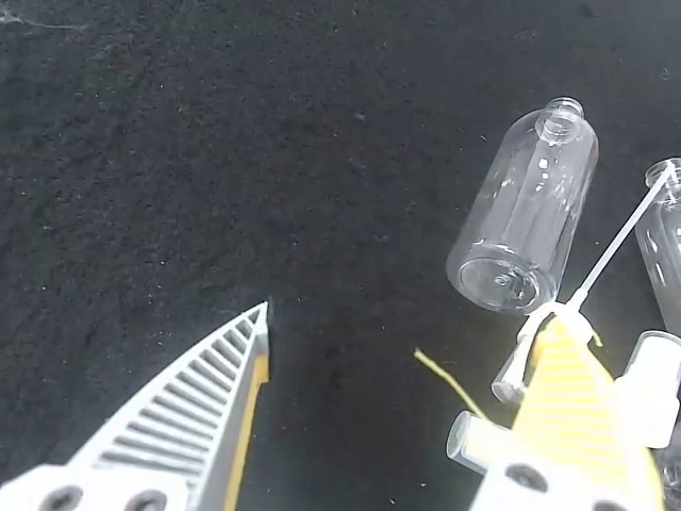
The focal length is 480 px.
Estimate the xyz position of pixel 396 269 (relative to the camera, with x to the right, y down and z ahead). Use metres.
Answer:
(0.029, 0.008, 0.203)

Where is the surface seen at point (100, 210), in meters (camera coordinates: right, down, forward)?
(-0.090, -0.016, 0.193)

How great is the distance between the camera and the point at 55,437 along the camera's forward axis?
15.3 cm

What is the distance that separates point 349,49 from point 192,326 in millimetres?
176

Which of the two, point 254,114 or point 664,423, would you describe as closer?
point 664,423

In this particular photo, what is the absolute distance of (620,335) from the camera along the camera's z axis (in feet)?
0.68

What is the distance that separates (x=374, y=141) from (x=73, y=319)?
0.15 m

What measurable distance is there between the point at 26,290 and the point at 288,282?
0.09m

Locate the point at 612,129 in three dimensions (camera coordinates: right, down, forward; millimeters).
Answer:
(161, -68, 275)

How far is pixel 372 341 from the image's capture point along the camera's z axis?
18.6 cm

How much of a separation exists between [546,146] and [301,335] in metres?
0.13

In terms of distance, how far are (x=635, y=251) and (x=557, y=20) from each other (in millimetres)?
177

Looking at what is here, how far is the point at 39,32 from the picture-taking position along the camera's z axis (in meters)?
0.23

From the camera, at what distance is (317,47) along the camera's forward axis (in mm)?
264

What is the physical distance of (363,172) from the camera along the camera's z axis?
0.740 ft

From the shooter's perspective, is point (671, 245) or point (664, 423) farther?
point (671, 245)

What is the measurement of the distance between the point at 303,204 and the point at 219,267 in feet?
0.15

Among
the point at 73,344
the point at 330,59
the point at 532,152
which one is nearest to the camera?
the point at 73,344

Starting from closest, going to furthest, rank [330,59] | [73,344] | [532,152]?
[73,344] < [532,152] < [330,59]

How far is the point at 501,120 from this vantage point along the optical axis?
0.26 meters

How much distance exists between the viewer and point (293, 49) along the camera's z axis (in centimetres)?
25.9

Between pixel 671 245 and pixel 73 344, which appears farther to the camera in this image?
pixel 671 245

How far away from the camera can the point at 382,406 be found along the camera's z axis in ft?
0.57
